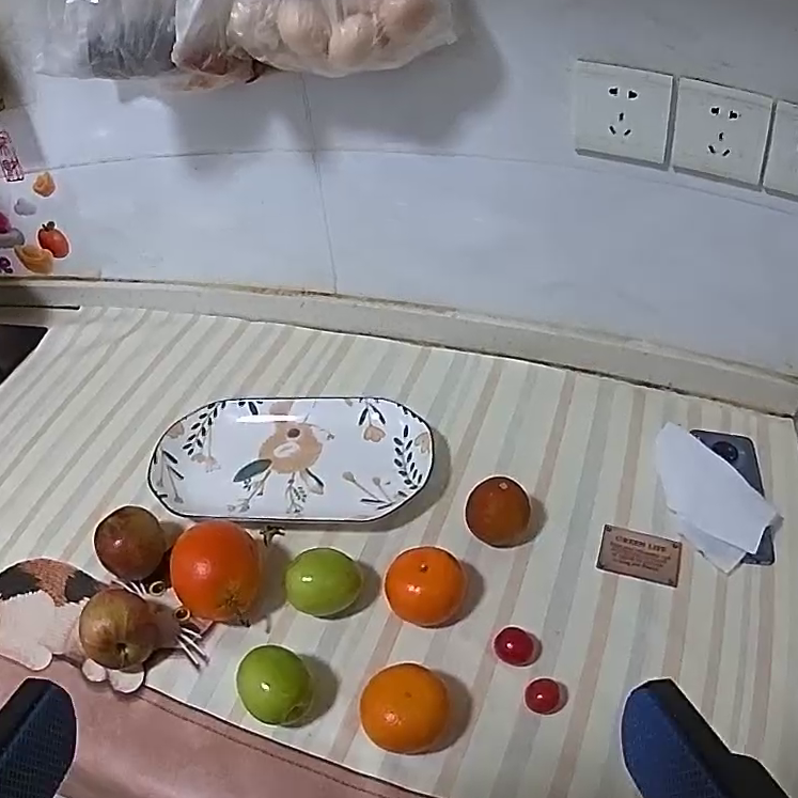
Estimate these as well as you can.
**Question:** Select the object that is smaller in real life: the oval white plate near (243, 457) or the white tissue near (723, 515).
A) the white tissue
B) the oval white plate
**Answer:** A) the white tissue

**Question:** To get the oval white plate near (243, 457) to the smaller orange near (426, 582), which way does it have to go in the frame: down or up?
A) up
B) down
**Answer:** B) down

**Question:** Which way across the photo must the smaller orange near (426, 582) be dragged so that it reaches the white tissue? Select right or left.
A) left
B) right
**Answer:** B) right

**Question:** Is the measured width of the smaller orange near (426, 582) above 8 cm?
A) Yes
B) No
**Answer:** B) No

**Question:** With the oval white plate near (243, 457) as the goal, is the required motion of the white tissue to the left or to the right in the image?
A) left
B) right
**Answer:** A) left

